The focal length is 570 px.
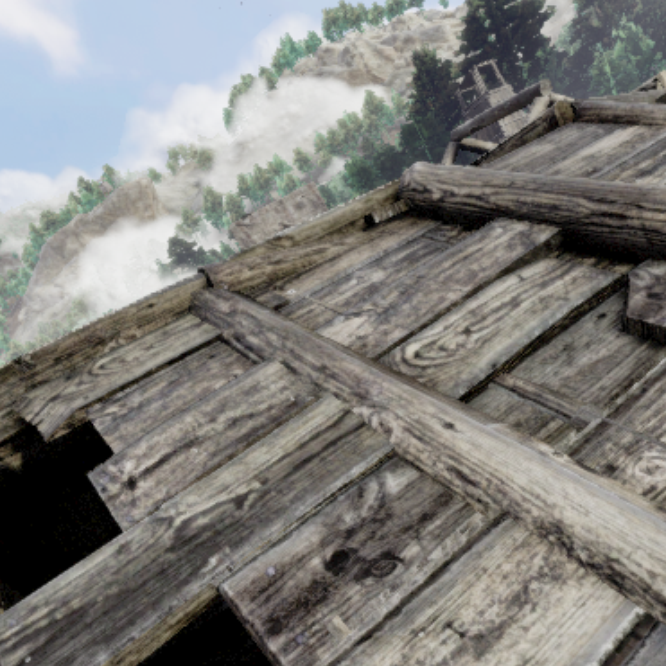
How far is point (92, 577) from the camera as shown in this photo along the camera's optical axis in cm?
245

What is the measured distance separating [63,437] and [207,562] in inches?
260

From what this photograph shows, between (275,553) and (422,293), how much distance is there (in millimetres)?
1941

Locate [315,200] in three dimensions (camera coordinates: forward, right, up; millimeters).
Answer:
(37422, -937, 8073)

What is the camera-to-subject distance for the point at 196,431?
308 centimetres

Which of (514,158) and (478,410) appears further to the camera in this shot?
(514,158)

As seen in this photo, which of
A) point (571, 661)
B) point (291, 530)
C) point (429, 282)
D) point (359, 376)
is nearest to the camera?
point (571, 661)

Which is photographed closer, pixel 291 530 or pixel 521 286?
pixel 291 530

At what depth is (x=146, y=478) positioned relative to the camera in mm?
2892

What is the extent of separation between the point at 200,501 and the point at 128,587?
0.46 m

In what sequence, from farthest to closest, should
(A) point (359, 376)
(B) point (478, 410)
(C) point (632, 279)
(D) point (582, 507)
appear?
(C) point (632, 279) > (A) point (359, 376) > (B) point (478, 410) > (D) point (582, 507)

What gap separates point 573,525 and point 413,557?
0.60 m

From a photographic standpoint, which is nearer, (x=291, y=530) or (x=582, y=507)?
(x=582, y=507)

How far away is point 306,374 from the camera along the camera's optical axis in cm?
321

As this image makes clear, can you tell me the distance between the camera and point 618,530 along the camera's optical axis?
1800 mm

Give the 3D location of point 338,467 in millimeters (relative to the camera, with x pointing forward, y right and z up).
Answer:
(2578, 30, -623)

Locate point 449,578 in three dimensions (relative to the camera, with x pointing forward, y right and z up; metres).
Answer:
(1.93, 0.42, -0.88)

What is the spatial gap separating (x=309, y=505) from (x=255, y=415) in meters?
0.76

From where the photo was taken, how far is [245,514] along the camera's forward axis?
250 centimetres

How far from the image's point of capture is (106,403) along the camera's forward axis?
143 inches

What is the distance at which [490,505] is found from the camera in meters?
2.16

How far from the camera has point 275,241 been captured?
470cm

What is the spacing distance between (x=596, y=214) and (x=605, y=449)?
1964mm
